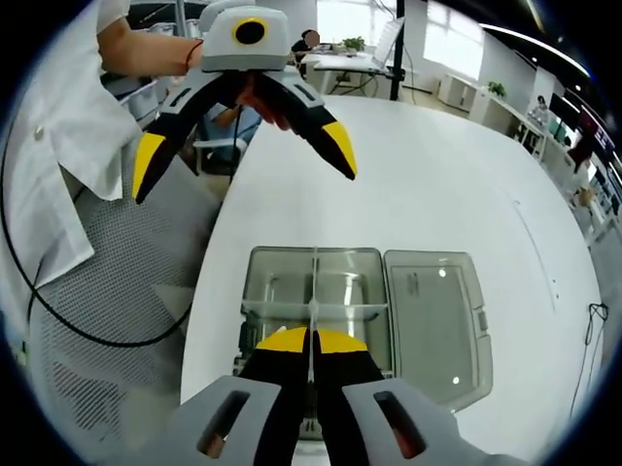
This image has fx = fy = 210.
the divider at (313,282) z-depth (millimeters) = 202
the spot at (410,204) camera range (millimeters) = 267
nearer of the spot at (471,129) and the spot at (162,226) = spot at (162,226)
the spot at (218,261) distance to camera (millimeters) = 223
